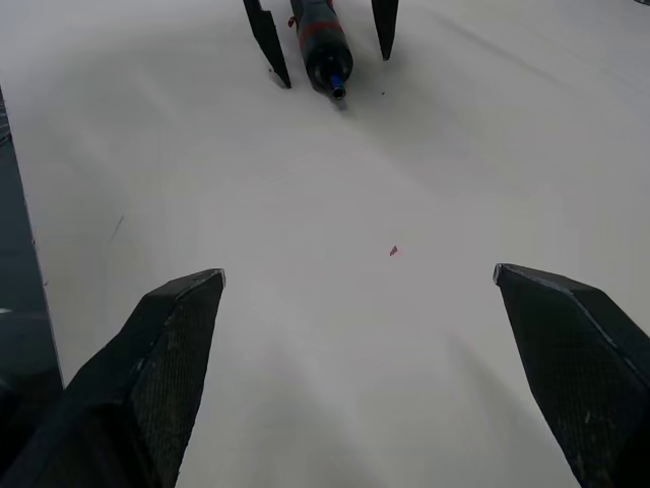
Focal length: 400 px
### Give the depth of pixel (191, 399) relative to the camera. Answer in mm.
roughly 77 mm

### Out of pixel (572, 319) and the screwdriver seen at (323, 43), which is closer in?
pixel (572, 319)

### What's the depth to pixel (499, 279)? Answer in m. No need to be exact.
roughly 0.10 m

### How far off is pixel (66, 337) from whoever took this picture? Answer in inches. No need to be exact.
roughly 8 in

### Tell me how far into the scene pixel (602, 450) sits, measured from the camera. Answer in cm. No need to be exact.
roughly 6 cm

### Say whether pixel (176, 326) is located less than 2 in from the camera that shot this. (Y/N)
N

